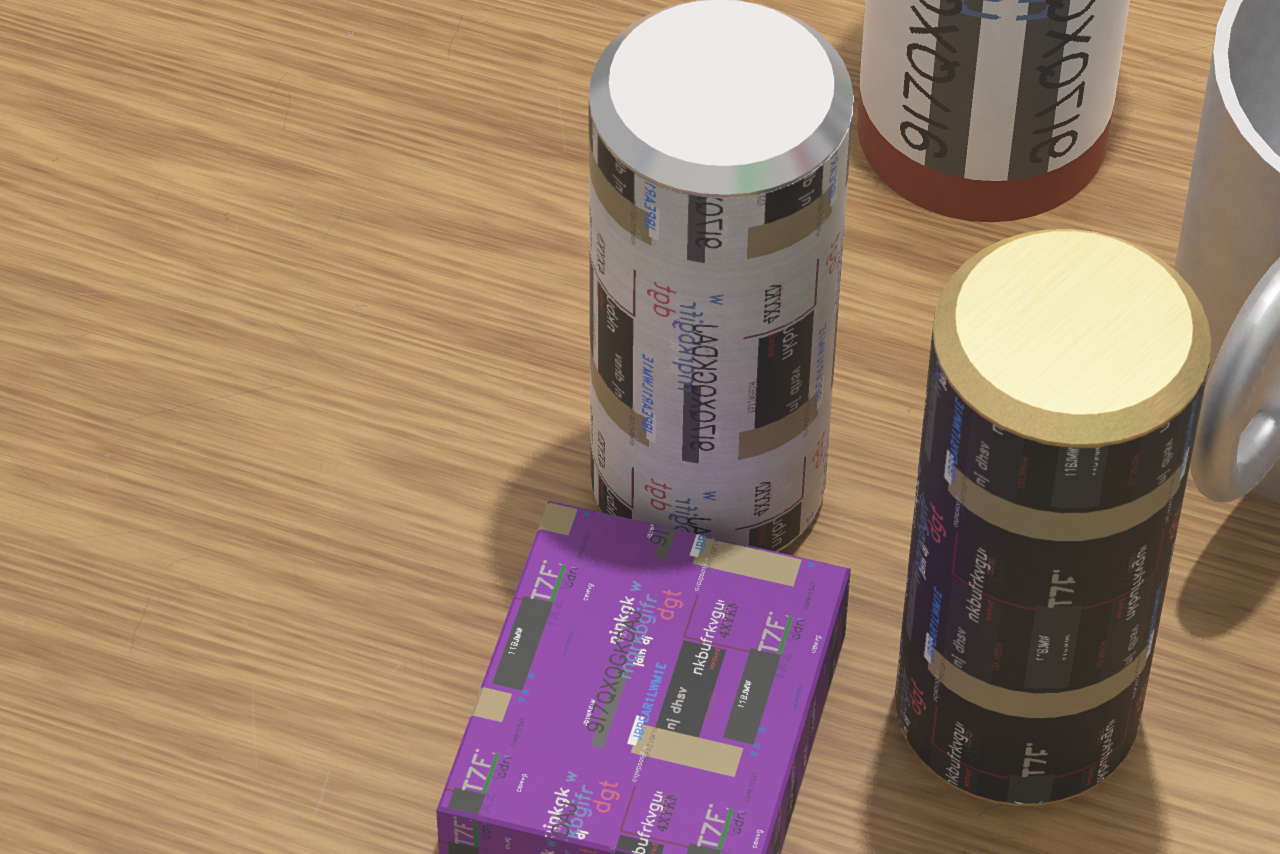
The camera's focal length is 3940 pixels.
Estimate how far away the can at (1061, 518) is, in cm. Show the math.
Real size ≈ 5.2 cm
Edges: (915, 501), (1176, 533)
Size in the image = √((1176 − 915)² + (533 − 501)²) = 263 px
Distance = focal length × real size / size in the image = 3940 × 5.2 / 263 = 77.9 cm
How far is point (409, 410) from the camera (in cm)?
90.6
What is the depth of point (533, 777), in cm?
81.3
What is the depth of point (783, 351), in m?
0.819
